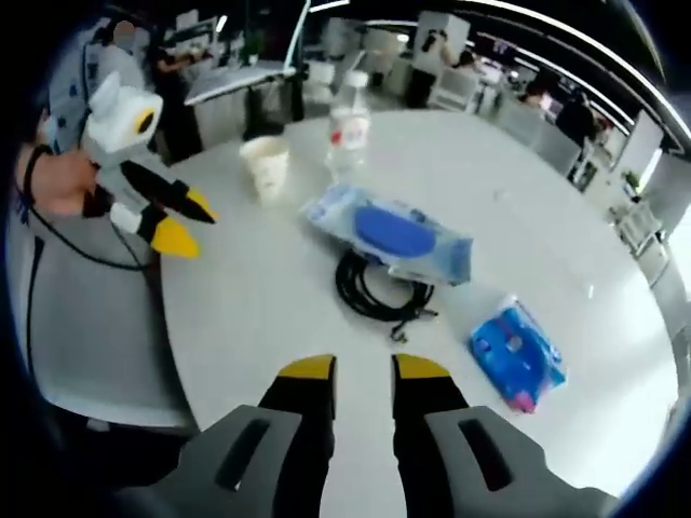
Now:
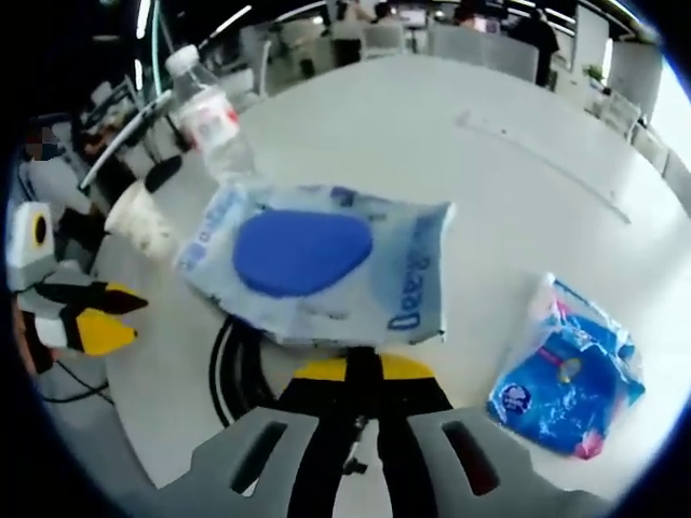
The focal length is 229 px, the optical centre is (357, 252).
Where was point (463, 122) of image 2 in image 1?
[496, 196]
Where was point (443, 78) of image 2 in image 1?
[495, 152]
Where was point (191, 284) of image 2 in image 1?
[304, 228]
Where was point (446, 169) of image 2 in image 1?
[475, 223]
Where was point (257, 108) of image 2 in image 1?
hidden
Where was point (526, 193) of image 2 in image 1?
[517, 252]
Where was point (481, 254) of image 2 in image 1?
[480, 272]
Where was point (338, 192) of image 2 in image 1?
[416, 212]
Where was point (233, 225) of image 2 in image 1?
[347, 204]
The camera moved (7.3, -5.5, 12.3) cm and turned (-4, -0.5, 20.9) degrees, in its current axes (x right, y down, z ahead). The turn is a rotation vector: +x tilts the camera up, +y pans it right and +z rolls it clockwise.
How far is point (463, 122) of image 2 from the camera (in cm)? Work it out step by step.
In image 1: (496, 196)
Lens distortion: too large to triangulate
Estimated depth ≈ 25.2 cm
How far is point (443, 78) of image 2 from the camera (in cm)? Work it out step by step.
In image 1: (495, 152)
Lens distortion: too large to triangulate
Estimated depth ≈ 39.0 cm
